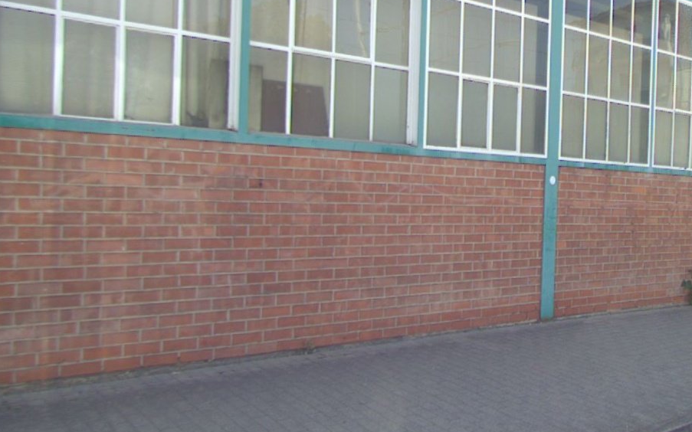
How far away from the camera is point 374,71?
6.27 meters

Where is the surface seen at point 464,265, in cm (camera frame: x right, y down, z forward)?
(107, 43, 675)

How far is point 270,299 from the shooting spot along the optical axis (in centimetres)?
569

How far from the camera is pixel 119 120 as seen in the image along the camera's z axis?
5053 mm

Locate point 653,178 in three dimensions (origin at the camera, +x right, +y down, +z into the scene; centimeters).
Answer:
(349, -41, 831)

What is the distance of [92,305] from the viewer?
197 inches

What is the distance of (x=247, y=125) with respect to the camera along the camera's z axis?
5.71 meters

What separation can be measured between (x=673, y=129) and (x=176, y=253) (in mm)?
7131

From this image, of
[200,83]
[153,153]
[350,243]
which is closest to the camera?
[153,153]

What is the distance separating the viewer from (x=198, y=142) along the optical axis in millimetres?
5315

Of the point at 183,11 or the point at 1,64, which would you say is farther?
the point at 183,11

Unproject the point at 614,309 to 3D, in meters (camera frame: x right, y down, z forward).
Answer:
(2.90, 0.98, 7.95)

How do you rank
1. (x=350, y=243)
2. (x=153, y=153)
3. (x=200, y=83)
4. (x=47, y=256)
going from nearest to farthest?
(x=47, y=256), (x=153, y=153), (x=200, y=83), (x=350, y=243)

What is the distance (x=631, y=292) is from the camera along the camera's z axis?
26.7ft

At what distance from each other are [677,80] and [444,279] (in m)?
4.03

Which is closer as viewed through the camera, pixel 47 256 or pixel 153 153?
pixel 47 256

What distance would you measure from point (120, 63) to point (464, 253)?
3246 millimetres

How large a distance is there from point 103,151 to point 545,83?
419 cm

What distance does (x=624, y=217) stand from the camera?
8.02m

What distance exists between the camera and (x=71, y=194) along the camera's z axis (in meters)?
4.90

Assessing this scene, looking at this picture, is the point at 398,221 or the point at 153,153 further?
the point at 398,221

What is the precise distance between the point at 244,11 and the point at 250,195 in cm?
126

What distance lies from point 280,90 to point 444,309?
230 cm
